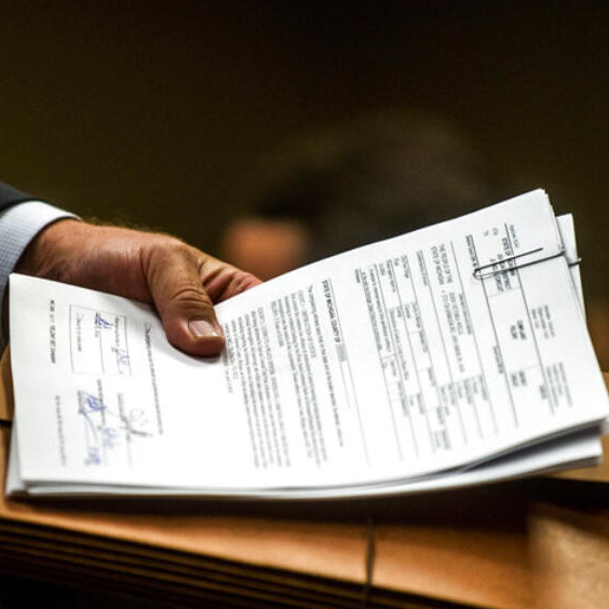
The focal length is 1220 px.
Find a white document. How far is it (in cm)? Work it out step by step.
Position in the image: (320, 371)
Endpoints: (17, 414), (584, 339)
Apparent span = √((584 - 17)² + (414 - 339)²) = 572 px
Real span ≈ 24.9 cm
Distance from the camera = focal length · real span / apparent span = 1220 · 24.9 / 572 = 53.1 cm
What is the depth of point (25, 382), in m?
0.539
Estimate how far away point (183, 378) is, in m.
0.562
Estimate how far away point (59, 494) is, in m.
0.501
